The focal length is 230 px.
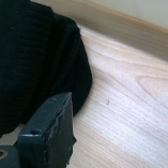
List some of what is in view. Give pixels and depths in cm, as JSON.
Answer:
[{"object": "black knitted cloth", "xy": [18, 73], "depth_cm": 13.5}]

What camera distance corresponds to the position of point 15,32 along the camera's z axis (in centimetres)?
11.6

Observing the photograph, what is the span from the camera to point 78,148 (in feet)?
0.499

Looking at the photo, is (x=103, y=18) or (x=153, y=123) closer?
(x=153, y=123)

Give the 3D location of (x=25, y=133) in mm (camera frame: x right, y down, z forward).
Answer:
(-16, 14, 68)

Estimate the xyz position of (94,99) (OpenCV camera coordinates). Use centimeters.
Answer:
(0.8, 1.1, 16.4)

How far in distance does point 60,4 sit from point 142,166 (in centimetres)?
15.6

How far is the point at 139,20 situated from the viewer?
0.589ft

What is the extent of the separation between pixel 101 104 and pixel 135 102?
0.024 metres

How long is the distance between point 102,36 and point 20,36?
78mm

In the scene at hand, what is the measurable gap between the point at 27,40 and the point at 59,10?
3.58 inches

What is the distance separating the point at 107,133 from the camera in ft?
0.493

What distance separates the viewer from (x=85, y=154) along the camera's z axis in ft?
0.488

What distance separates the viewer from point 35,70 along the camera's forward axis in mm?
140

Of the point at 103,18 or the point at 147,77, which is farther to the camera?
the point at 103,18

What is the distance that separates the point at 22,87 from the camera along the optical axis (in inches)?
5.37

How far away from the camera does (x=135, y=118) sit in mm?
149

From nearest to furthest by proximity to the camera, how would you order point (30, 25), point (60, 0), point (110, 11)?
point (30, 25)
point (110, 11)
point (60, 0)
